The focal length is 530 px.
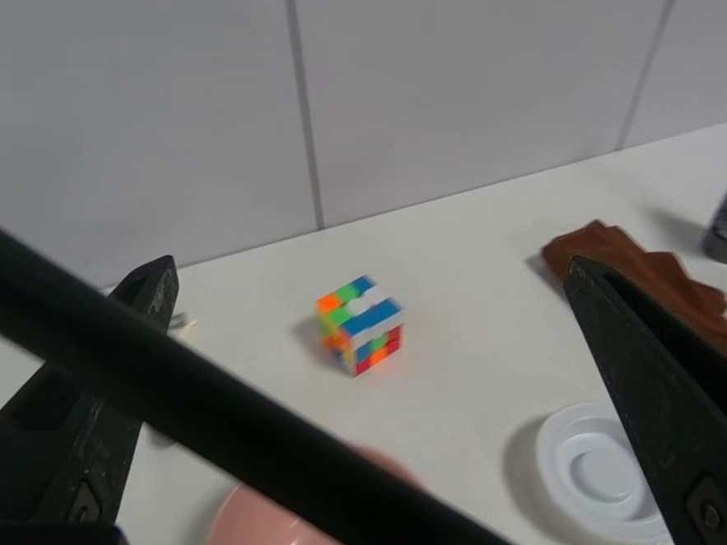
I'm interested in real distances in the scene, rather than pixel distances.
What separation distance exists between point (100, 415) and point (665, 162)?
741 millimetres

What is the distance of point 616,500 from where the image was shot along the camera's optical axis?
0.376 metres

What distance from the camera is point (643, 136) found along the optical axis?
705mm

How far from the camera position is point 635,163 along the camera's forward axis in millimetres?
679

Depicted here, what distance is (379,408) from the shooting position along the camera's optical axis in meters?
0.457

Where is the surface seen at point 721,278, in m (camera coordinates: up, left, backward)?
(-0.006, -0.348, -0.536)

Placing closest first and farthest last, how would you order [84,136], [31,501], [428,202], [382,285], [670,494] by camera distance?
1. [31,501]
2. [670,494]
3. [84,136]
4. [382,285]
5. [428,202]

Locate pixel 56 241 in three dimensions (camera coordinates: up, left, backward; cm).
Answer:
(3.2, 31.4, -52.1)

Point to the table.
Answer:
[370,269]

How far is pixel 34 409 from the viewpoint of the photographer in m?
0.074

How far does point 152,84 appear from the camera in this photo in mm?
452

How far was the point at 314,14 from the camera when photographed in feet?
1.510

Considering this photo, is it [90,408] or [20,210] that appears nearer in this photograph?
[90,408]

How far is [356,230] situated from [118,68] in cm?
29.8

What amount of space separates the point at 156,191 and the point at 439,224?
312 mm

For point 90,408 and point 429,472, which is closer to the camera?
point 90,408

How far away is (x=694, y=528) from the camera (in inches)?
3.31

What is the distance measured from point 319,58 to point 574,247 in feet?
0.997
